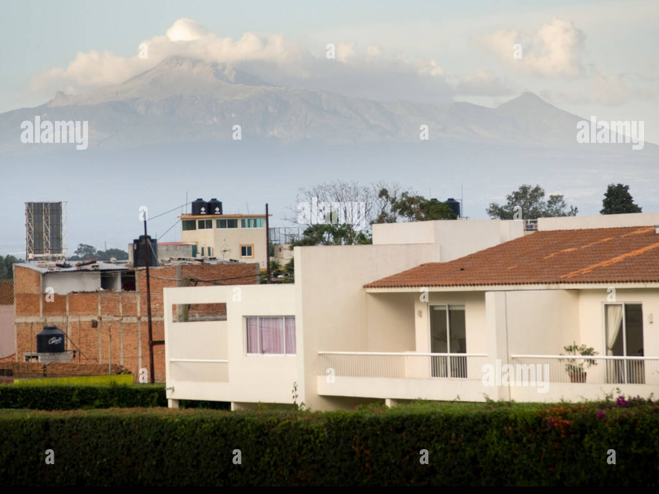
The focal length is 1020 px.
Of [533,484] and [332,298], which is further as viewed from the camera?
[332,298]

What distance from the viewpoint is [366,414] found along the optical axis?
2071 centimetres

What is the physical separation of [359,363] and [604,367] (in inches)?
250

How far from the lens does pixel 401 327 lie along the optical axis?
27.8 metres

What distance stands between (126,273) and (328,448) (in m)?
44.7

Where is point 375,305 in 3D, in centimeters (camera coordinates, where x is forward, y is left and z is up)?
(2749, -126, -159)

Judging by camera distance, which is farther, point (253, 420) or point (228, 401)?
point (228, 401)

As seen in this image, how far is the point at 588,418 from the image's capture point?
1780 centimetres

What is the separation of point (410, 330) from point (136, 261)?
38.5m

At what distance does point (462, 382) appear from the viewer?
2382cm

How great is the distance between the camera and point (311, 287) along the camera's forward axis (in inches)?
1031

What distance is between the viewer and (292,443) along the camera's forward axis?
2133cm

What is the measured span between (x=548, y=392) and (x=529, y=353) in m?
1.20

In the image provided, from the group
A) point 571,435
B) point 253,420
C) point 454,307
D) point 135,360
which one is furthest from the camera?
point 135,360

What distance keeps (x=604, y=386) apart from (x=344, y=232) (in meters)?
44.6

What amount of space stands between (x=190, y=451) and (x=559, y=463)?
28.3ft

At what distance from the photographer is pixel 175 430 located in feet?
75.8

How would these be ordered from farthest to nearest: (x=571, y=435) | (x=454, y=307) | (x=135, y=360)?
(x=135, y=360) > (x=454, y=307) > (x=571, y=435)

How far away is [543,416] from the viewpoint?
60.1ft

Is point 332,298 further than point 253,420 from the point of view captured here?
Yes

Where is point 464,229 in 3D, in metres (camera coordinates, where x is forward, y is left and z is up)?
(30.44, -4.04, 0.51)

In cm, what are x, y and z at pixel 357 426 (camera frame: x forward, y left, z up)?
(2054, -57, -362)

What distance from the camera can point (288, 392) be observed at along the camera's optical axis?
89.1 feet
